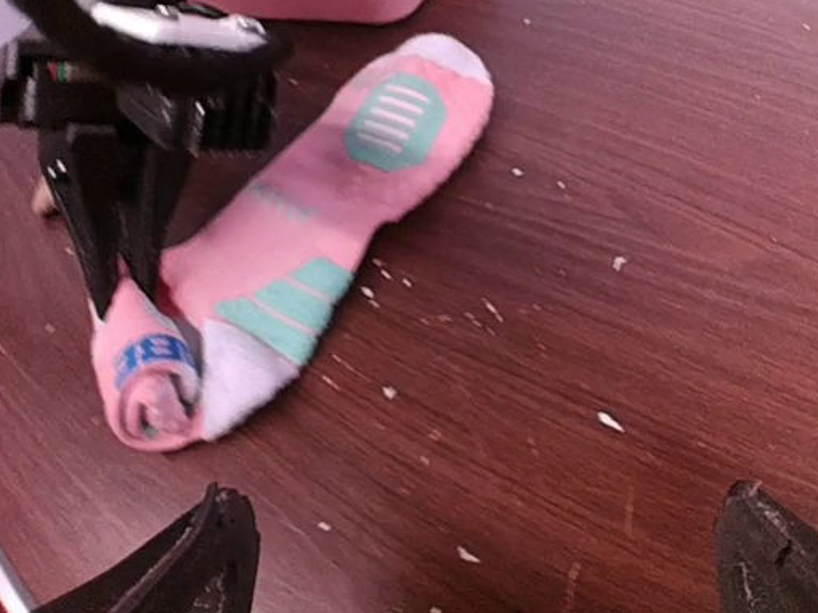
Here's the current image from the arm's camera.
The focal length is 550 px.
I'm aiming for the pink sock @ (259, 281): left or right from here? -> left
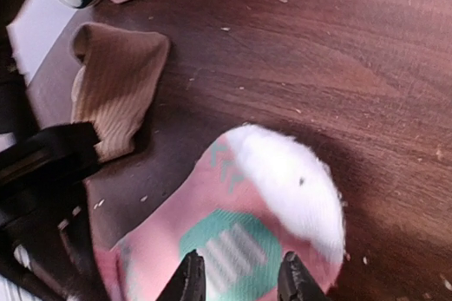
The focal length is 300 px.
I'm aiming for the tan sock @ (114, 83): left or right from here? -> left
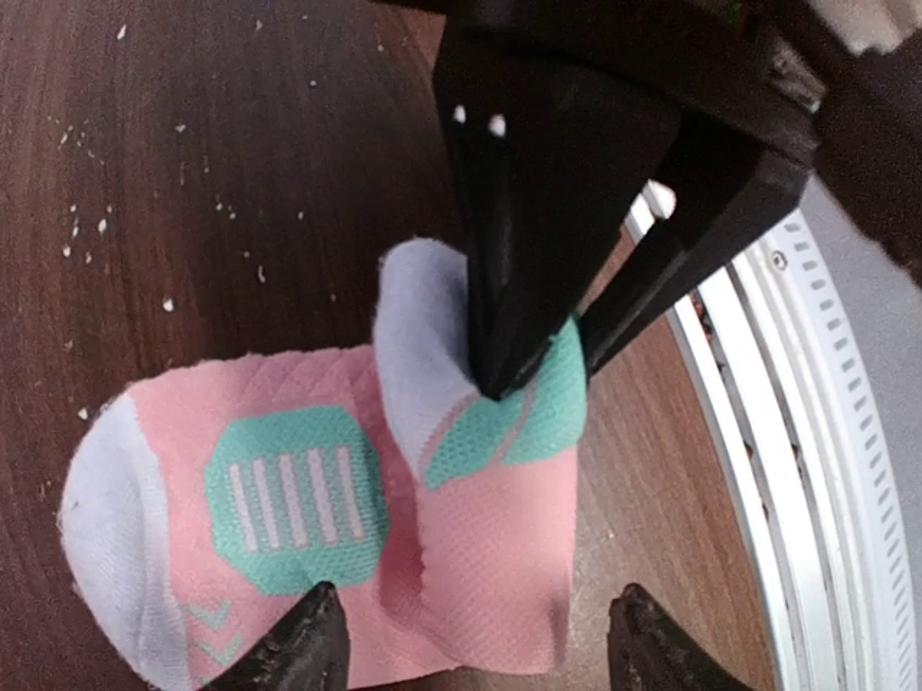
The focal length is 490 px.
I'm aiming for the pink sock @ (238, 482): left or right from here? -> left
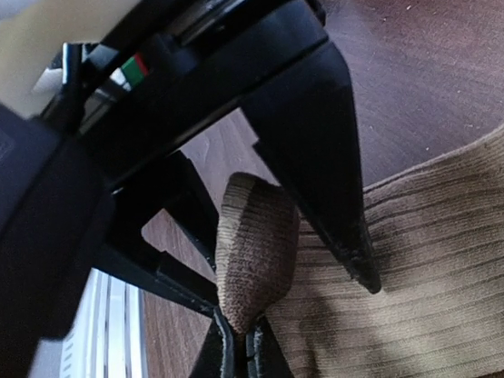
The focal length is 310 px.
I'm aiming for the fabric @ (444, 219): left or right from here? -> right
